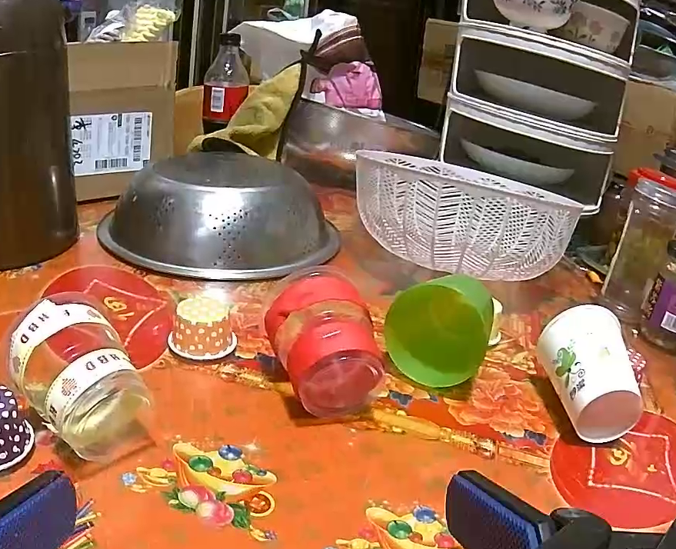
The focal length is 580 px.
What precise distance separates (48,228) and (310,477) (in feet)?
1.17

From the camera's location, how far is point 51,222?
1.622 ft

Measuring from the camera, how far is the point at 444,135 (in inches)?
29.08

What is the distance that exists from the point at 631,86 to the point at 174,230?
2.977 feet

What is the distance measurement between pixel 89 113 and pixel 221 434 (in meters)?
0.45

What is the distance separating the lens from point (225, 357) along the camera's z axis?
0.39m

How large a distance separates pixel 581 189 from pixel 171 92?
0.53 meters

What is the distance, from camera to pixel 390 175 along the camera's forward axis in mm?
499

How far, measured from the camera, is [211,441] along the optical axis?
0.31 m

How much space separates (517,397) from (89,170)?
0.52 m

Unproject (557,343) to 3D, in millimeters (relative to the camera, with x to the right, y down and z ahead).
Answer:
(159, 45, 389)

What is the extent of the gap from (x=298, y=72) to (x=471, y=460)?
0.56 meters

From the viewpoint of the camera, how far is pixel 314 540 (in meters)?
0.26

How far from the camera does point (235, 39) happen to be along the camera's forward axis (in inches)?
28.05

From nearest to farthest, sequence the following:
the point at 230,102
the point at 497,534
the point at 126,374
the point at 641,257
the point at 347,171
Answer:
the point at 497,534
the point at 126,374
the point at 641,257
the point at 230,102
the point at 347,171

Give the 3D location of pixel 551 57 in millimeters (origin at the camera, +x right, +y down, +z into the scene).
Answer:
(251, -254, 599)

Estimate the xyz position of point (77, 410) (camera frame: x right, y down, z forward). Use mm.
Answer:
(-128, 66, 256)

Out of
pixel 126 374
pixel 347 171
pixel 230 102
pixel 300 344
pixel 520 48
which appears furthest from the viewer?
pixel 347 171

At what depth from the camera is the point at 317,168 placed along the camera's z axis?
0.78 metres

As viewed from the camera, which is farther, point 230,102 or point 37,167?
point 230,102

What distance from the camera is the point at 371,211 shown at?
53.2cm

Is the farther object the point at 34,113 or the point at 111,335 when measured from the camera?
the point at 34,113

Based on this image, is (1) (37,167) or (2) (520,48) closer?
(1) (37,167)
